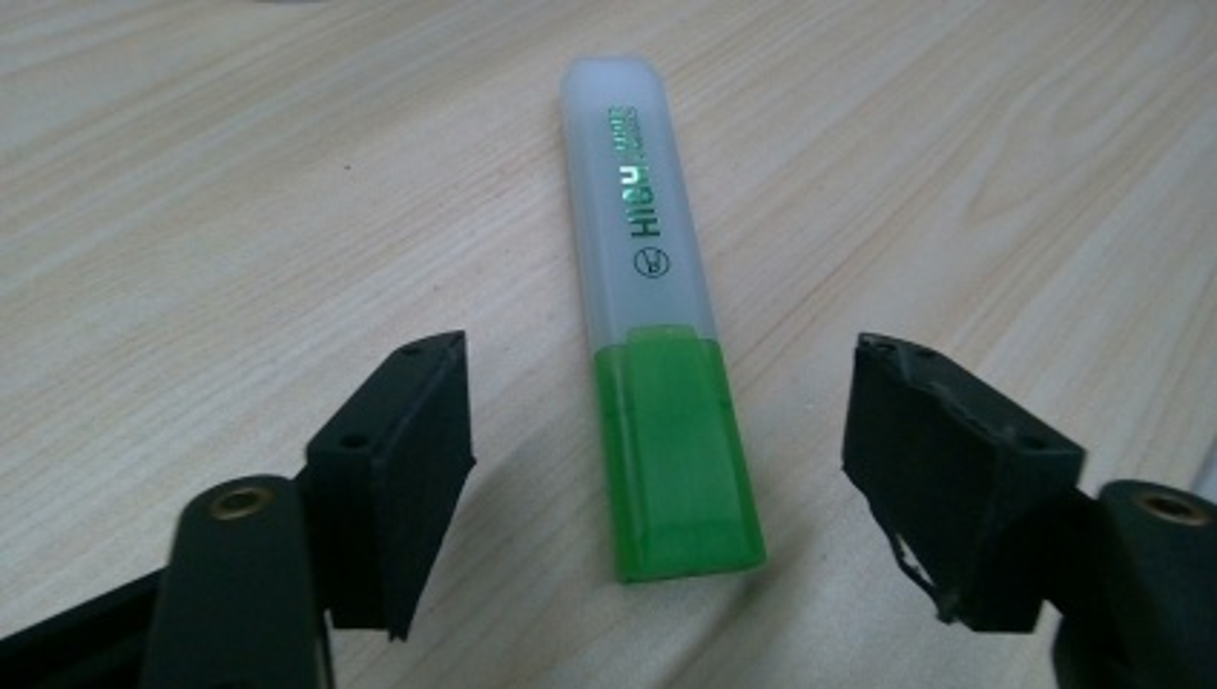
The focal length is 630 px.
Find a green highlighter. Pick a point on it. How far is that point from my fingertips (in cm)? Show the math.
Where the fingertips would meet: at (661, 386), depth: about 11.4 cm
Green highlighter: at (687, 523), depth: about 10.1 cm
Forward = object depth - fingertip depth = 10.1 - 11.4 = -1.3 cm
Right of the fingertips: about 0.3 cm
Down from the fingertips: about 2.2 cm
Distance = sqrt(forward^2 + right^2 + down^2) = sqrt((-1.3)^2 + 0.3^2 + 2.2^2) = 2.6 cm
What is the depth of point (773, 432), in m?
0.123
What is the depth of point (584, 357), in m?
0.127
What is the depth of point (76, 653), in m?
0.058
